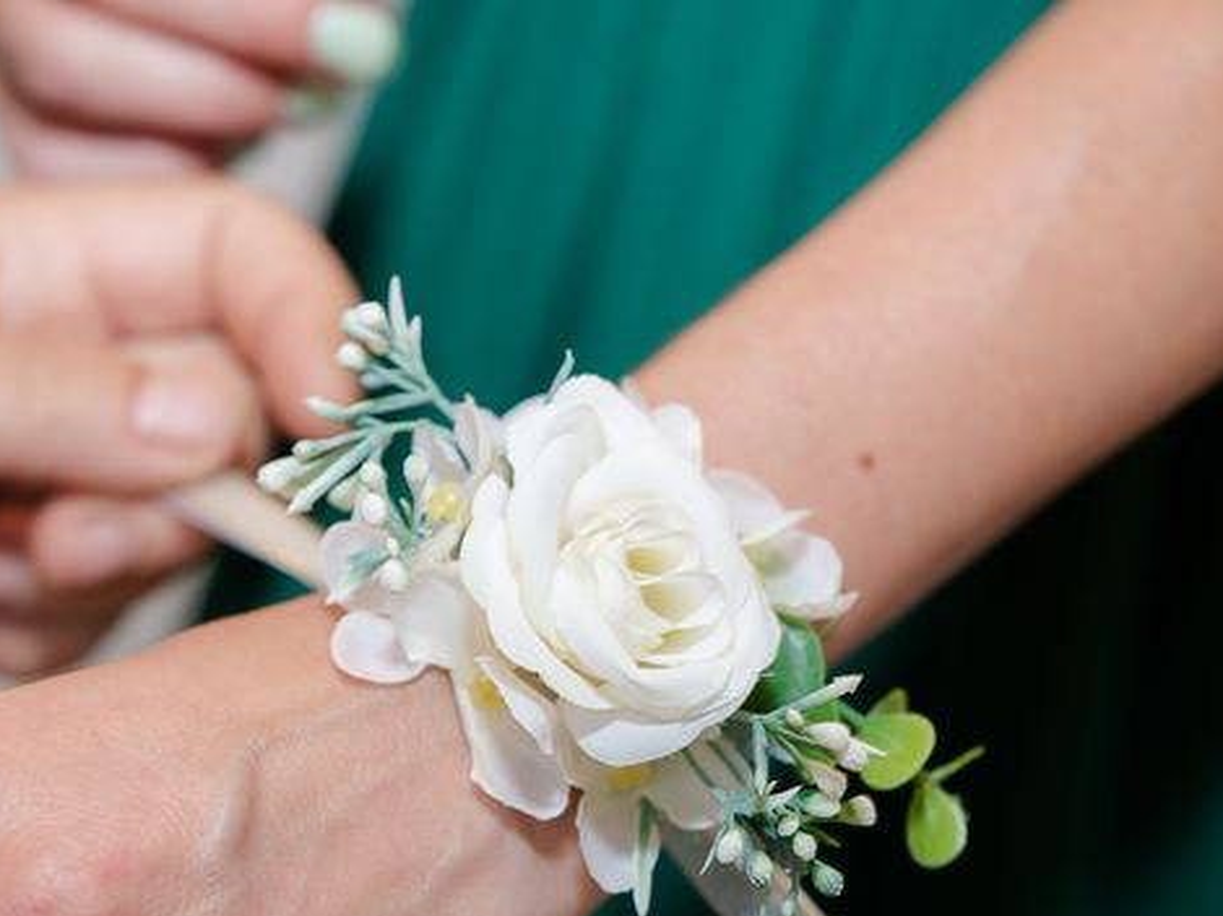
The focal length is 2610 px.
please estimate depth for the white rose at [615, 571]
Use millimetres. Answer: 341
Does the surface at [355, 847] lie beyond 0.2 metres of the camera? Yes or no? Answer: yes
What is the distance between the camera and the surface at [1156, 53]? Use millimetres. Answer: 419
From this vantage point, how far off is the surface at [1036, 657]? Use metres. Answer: 0.501
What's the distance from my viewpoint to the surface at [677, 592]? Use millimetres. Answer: 349
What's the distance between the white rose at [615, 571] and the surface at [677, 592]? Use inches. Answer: 0.5
